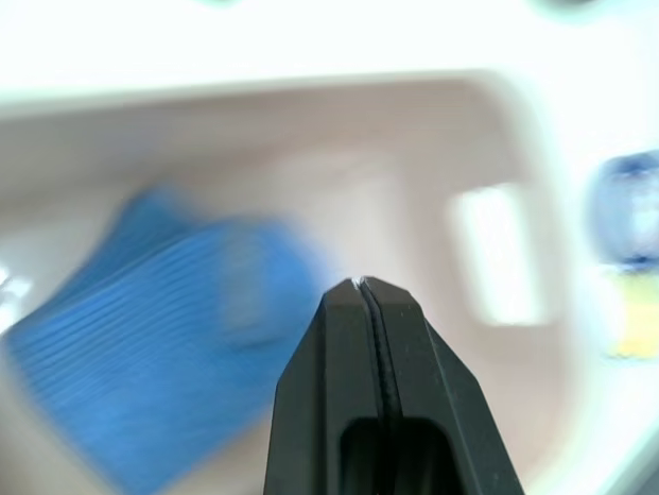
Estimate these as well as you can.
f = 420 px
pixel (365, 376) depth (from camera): 6.2 centimeters.
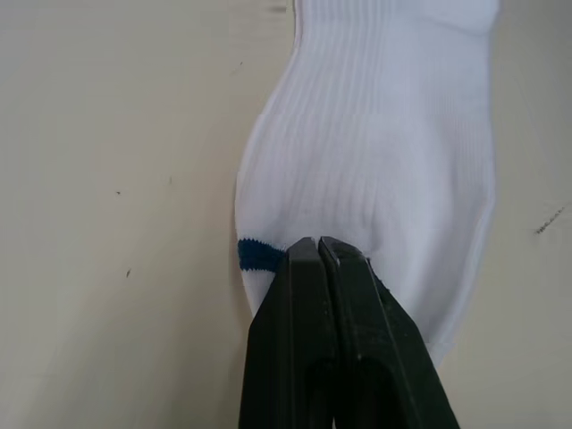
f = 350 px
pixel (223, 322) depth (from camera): 9.8 centimeters.
